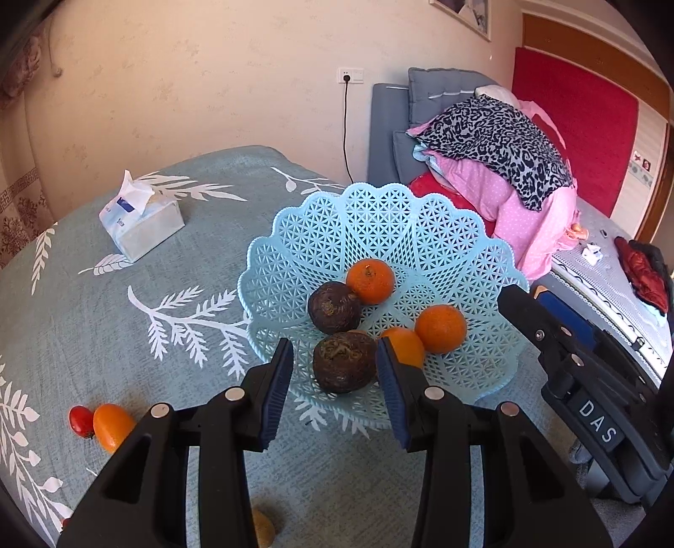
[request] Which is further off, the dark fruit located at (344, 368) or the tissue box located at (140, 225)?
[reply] tissue box
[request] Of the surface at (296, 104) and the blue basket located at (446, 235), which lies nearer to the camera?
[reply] blue basket located at (446, 235)
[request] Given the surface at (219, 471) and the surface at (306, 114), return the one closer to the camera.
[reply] surface at (219, 471)
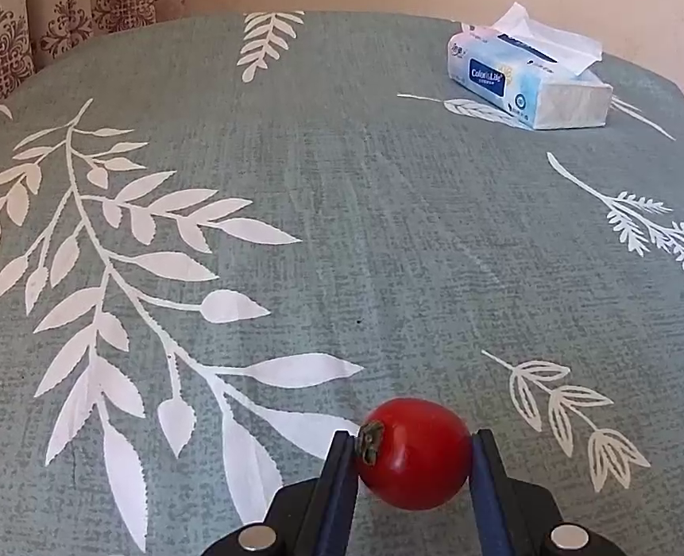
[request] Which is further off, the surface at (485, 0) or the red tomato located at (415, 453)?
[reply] surface at (485, 0)
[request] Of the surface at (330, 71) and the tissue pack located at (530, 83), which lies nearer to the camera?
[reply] tissue pack located at (530, 83)
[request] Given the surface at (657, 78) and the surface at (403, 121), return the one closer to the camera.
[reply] surface at (403, 121)
